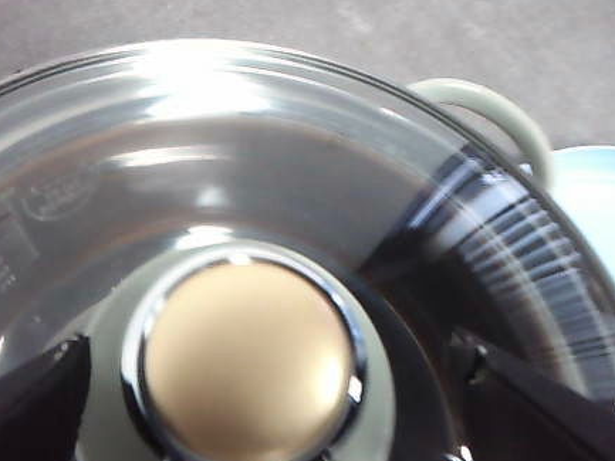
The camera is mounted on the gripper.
[request] I'm curious how wide the knob is. [centimeters] No need to be exact. Number only.
[reply] 4
[request] How far away does the knob sit from the point where this was shot in centimeters? No need to be exact. Number only.
[reply] 12
